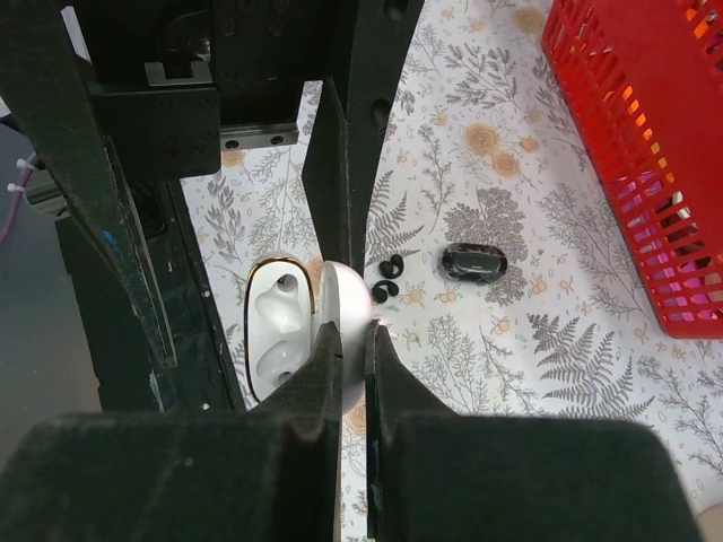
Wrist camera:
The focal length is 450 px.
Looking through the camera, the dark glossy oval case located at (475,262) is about 44.2 cm away.
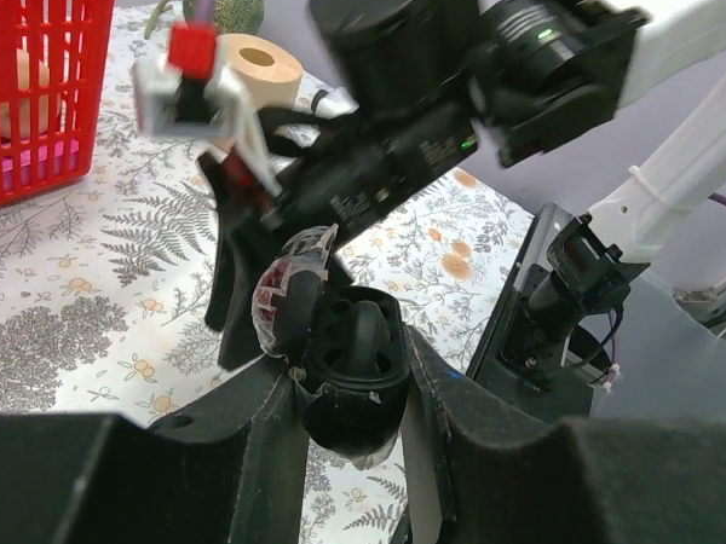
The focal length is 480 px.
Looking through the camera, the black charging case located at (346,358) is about 10.0 cm away.
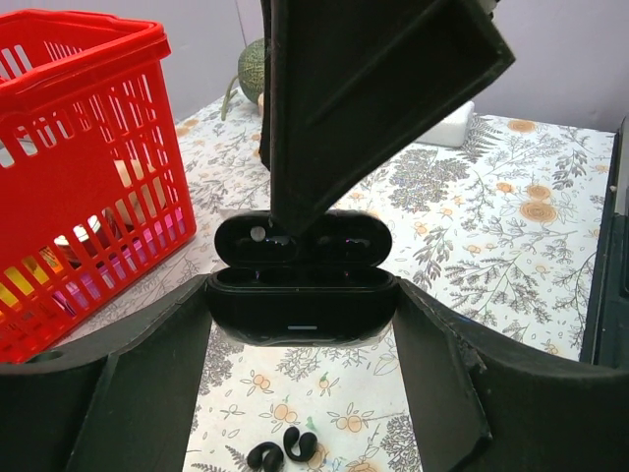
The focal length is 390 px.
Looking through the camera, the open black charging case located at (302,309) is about 12.8 cm away.
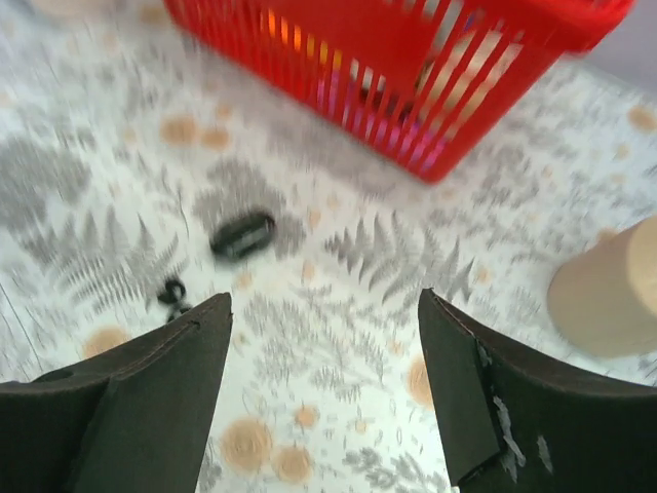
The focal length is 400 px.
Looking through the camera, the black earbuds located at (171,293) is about 36.8 cm away.
